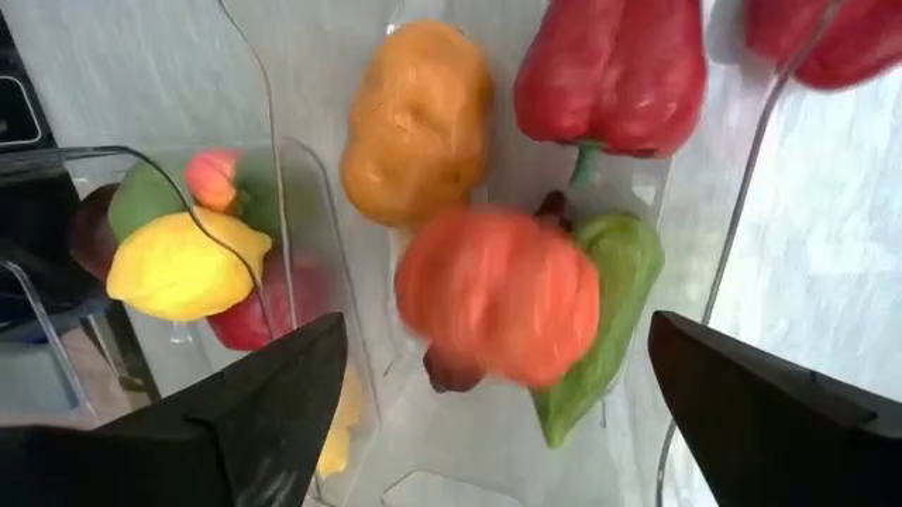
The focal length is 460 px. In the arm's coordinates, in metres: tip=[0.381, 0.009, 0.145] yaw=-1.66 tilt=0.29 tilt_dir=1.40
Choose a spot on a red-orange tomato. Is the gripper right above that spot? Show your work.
Red-orange tomato: pixel (495, 293)
Going straight down, the gripper lands at: (532, 255)
Offset right in the picture ≈ -0.012 m
Offset up in the picture ≈ -0.013 m
Picture right, in the arm's axes = (cos(yaw), sin(yaw)) = (cos(-1.66), sin(-1.66)) = (-0.089, -0.996)
Picture up, in the arm's axes = (-sin(yaw), cos(yaw)) = (0.996, -0.089)
Move = offset right · picture right + offset up · picture up = -0.012 · (-0.089, -0.996) + (-0.013) · (0.996, -0.089) = (-0.012, 0.013) m
Target = tip + move = (0.381, 0.009) + (-0.012, 0.013) = (0.369, 0.022) m
Length of the move = √((-0.012)² + 0.013²) = 0.018 m
Lined up (within 0.02 m)? 0.018 < 0.02, so yes
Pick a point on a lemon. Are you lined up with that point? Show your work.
Lemon: pixel (183, 261)
Going straight down, the gripper lands at: (532, 255)
Offset right in the picture ≈ -0.146 m
Offset up in the picture ≈ -0.013 m
Picture right, in the arm's axes = (cos(yaw), sin(yaw)) = (cos(-1.66), sin(-1.66)) = (-0.089, -0.996)
Picture up, in the arm's axes = (-sin(yaw), cos(yaw)) = (0.996, -0.089)
Move = offset right · picture right + offset up · picture up = -0.146 · (-0.089, -0.996) + (-0.013) · (0.996, -0.089) = (0.000, 0.147) m
Target = tip + move = (0.381, 0.009) + (0.000, 0.147) = (0.381, 0.156) m
Length of the move = √(0.000² + 0.147²) = 0.147 m
Lined up (within 0.02 m)? 0.147 ≥ 0.02, so no
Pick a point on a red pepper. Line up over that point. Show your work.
Red pepper: pixel (609, 71)
Going straight down, the gripper lands at: (532, 255)
Offset right in the picture ≈ 0.021 m
Offset up in the picture ≈ 0.062 m
Picture right, in the arm's axes = (cos(yaw), sin(yaw)) = (cos(-1.66), sin(-1.66)) = (-0.089, -0.996)
Picture up, in the arm's axes = (-sin(yaw), cos(yaw)) = (0.996, -0.089)
Move = offset right · picture right + offset up · picture up = 0.021 · (-0.089, -0.996) + 0.062 · (0.996, -0.089) = (0.060, -0.026) m
Target = tip + move = (0.381, 0.009) + (0.060, -0.026) = (0.441, -0.017) m
Length of the move = √(0.060² + (-0.026)²) = 0.065 m
Lined up before moving (within 0.02 m)? 0.065 ≥ 0.02, so no
